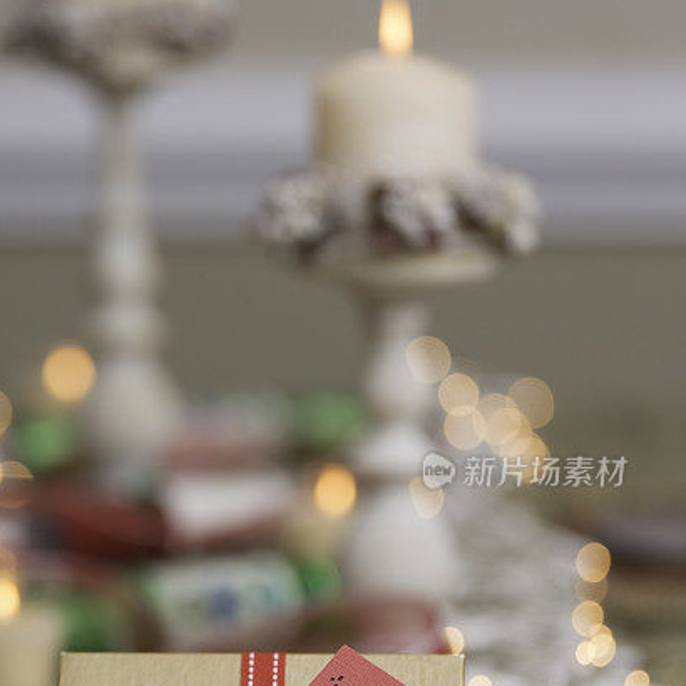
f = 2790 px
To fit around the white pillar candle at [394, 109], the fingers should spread 0.3 ft.
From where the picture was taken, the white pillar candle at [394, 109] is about 4.9 ft away.
